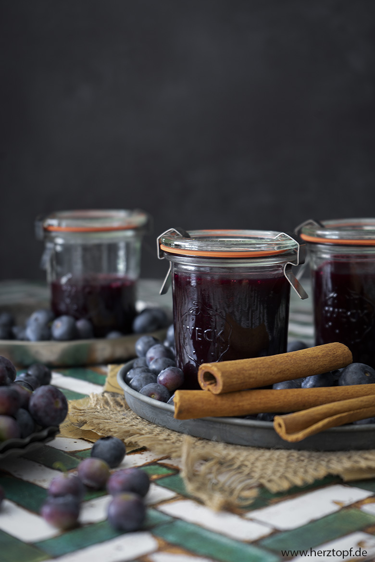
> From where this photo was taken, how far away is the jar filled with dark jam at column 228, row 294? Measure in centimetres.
51.0 centimetres.
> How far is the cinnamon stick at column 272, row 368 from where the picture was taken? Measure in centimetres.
48.9 centimetres.
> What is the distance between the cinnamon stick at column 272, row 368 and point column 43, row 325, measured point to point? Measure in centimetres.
23.3 centimetres.
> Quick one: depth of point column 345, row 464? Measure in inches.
17.8 inches.
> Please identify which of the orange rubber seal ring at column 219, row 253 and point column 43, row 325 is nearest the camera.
The orange rubber seal ring at column 219, row 253.
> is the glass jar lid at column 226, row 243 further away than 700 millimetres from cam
No.
